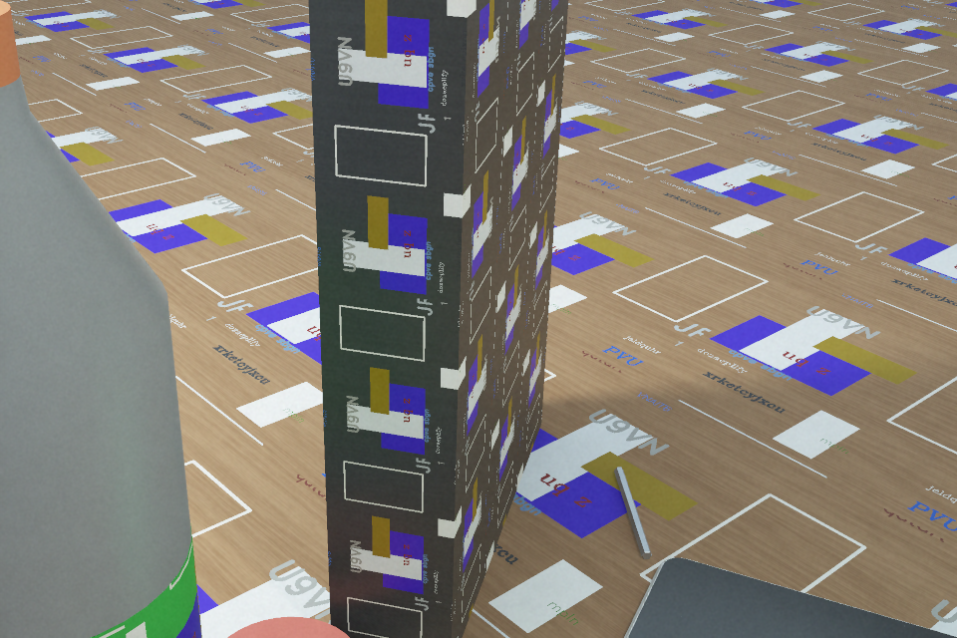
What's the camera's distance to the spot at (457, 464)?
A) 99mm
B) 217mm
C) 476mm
C
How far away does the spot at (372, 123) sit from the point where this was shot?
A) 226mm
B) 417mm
B
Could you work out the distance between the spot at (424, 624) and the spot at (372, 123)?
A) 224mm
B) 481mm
A
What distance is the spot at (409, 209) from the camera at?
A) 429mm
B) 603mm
A
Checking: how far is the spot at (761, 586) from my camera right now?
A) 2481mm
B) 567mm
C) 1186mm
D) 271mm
B
